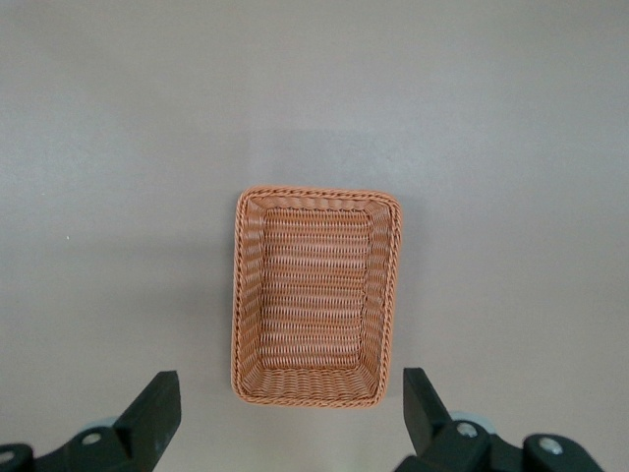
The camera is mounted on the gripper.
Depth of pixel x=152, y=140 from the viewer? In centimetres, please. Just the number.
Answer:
59.9
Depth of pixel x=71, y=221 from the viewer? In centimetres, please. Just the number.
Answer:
61.6
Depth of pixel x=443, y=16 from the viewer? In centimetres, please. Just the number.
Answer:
57.6
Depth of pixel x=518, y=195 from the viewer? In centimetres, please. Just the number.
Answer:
61.0
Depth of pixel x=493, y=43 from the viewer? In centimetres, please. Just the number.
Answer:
58.1
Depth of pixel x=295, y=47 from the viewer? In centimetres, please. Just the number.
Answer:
58.1
